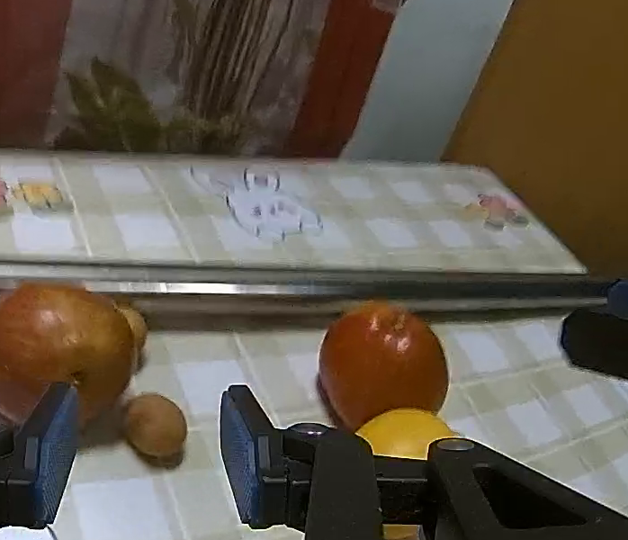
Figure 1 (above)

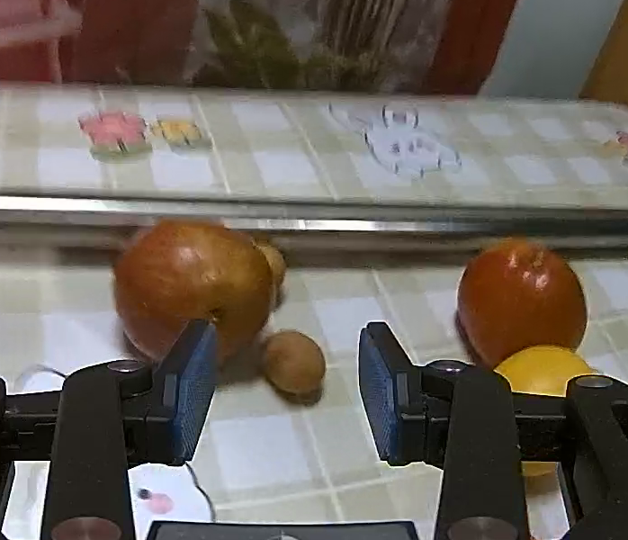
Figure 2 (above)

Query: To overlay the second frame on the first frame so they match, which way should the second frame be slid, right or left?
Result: left
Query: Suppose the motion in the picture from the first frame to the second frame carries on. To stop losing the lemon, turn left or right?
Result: right
